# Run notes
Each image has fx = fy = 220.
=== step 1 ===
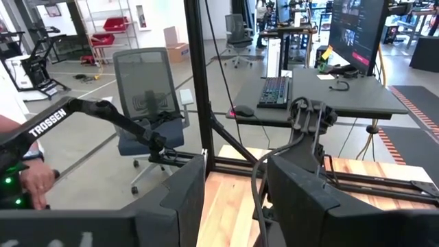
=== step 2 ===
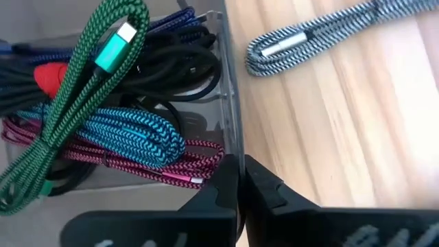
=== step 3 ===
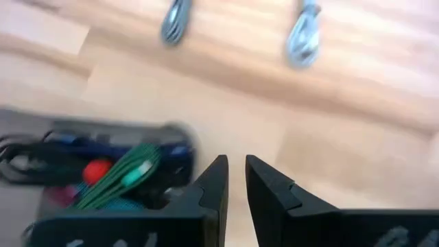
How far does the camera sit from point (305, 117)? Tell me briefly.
Somewhere near 25 centimetres.
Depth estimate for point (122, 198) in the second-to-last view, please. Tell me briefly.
18 centimetres from the camera.
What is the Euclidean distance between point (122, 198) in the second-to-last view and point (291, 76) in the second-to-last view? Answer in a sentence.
The distance is about 16 centimetres.
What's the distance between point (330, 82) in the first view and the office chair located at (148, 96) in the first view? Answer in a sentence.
I'd say 142 centimetres.
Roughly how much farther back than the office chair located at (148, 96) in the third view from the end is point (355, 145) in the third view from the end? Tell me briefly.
About 35 centimetres further away.
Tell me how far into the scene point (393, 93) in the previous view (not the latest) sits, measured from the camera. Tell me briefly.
Roughly 15 centimetres.
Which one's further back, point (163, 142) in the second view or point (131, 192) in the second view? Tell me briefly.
Probably point (131, 192) in the second view.
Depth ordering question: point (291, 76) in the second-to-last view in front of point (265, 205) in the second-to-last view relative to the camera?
No.
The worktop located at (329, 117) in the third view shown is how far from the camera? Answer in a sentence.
The camera is 25 centimetres from the worktop located at (329, 117) in the third view shown.
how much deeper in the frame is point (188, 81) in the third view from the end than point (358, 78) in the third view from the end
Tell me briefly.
310 centimetres farther.
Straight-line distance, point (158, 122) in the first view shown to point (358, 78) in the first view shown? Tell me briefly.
Around 147 centimetres.
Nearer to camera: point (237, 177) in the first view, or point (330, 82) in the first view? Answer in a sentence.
Point (237, 177) in the first view sits closer.
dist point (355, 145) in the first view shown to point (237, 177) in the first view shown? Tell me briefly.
Close to 198 centimetres.
